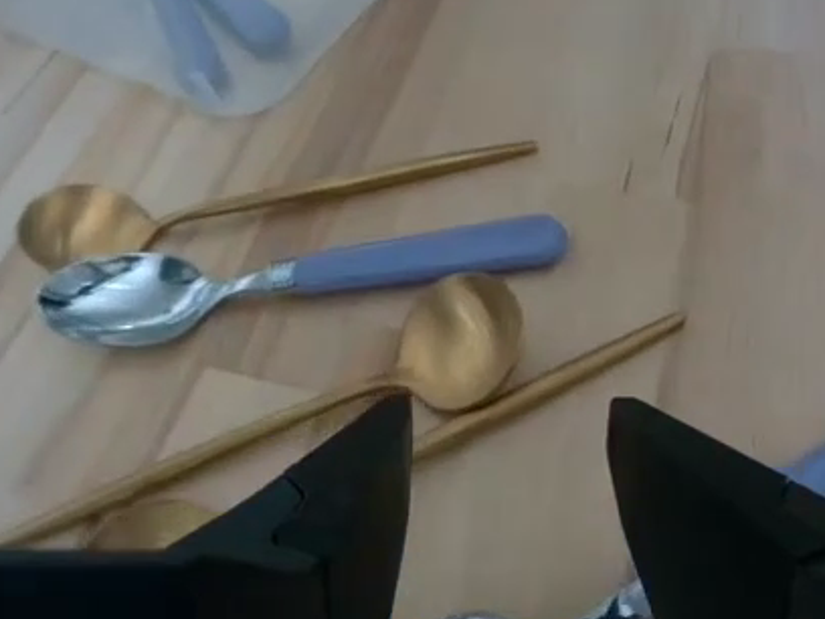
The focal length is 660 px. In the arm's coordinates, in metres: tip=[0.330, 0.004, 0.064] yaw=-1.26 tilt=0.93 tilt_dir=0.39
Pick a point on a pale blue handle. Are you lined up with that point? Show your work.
Pale blue handle: at (298, 278)
Spot straight below the gripper: (530, 544)
Error right in the picture ≈ -0.069 m
Error up in the picture ≈ 0.081 m
Picture right, in the arm's axes = (cos(yaw), sin(yaw)) = (cos(-1.26), sin(-1.26)) = (0.306, -0.952)
Picture up, in the arm's axes = (-sin(yaw), cos(yaw)) = (0.952, 0.306)
Move = error right · picture right + error up · picture up = -0.069 · (0.306, -0.952) + 0.081 · (0.952, 0.306) = (0.056, 0.090) m
Goal = tip + move = (0.330, 0.004) + (0.056, 0.090) = (0.386, 0.094) m
Distance to move = √(0.056² + 0.090²) = 0.106 m
Lined up (within 0.02 m)? 0.106 ≥ 0.02, so no
